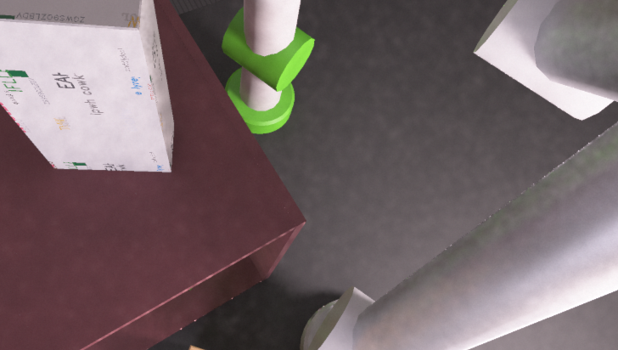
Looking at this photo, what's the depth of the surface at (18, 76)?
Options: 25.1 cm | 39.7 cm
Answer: 25.1 cm
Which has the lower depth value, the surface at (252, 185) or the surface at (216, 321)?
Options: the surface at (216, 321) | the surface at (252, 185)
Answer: the surface at (252, 185)
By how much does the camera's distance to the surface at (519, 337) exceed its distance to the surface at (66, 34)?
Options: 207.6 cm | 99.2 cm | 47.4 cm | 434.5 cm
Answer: 47.4 cm
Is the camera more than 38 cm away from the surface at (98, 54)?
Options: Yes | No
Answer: No
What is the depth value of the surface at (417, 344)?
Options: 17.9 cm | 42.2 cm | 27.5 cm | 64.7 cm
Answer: 42.2 cm
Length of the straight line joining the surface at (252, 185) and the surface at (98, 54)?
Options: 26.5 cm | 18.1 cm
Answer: 18.1 cm
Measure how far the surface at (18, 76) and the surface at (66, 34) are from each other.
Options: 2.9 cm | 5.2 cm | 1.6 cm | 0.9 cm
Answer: 5.2 cm
